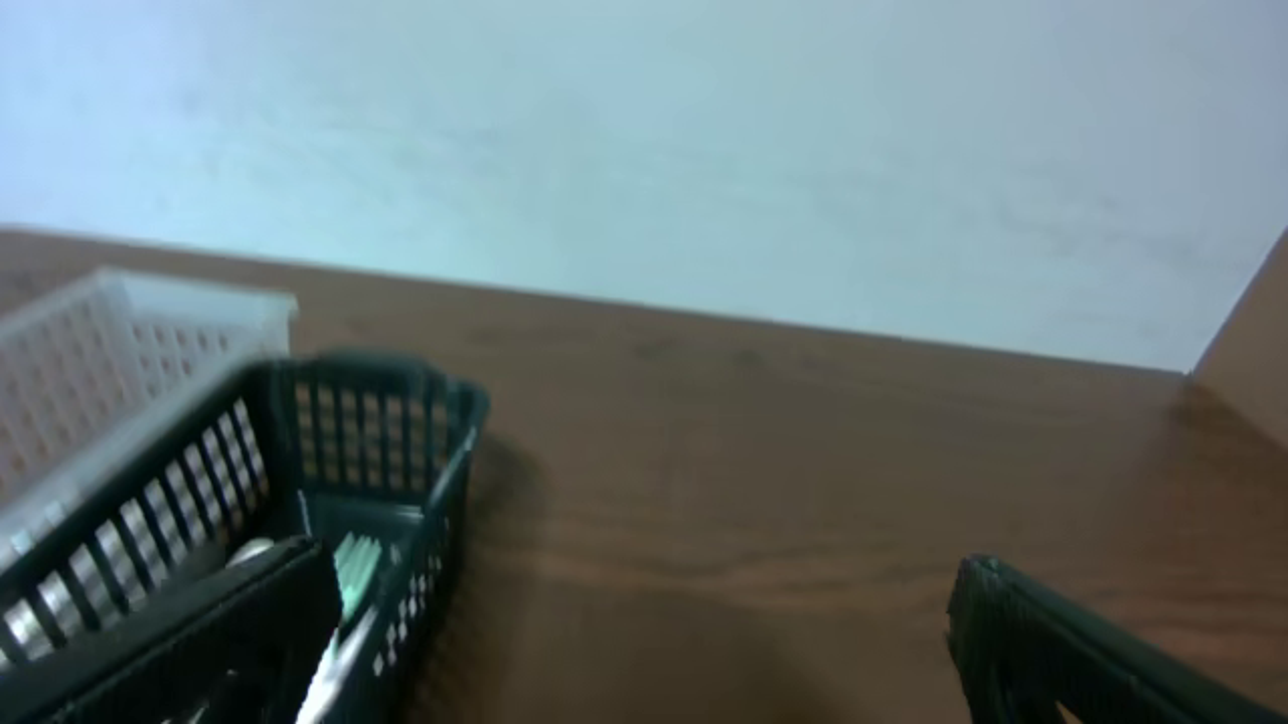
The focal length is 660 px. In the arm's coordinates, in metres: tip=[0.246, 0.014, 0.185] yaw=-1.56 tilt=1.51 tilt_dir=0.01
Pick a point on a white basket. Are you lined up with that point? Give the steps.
White basket: at (123, 352)
Going straight down, the gripper lands: below the picture
Offset right in the picture ~ -0.297 m
Offset up in the picture ~ 0.268 m
Picture right, in the arm's axes = (cos(yaw), sin(yaw)) = (cos(-1.56), sin(-1.56)) = (0.011, -1.000)
Picture up, in the arm's axes = (-sin(yaw), cos(yaw)) = (1.000, 0.011)
Move = offset right * picture right + offset up * picture up = -0.297 * (0.011, -1.000) + 0.268 * (1.000, 0.011) = (0.265, 0.300) m
New position = tip + move = (0.246, 0.014) + (0.265, 0.300) = (0.511, 0.314) m
Length of the move = sqrt(0.265**2 + 0.300**2) = 0.400 m
Lined up (within 0.02 m)? 0.400 >= 0.02, so no
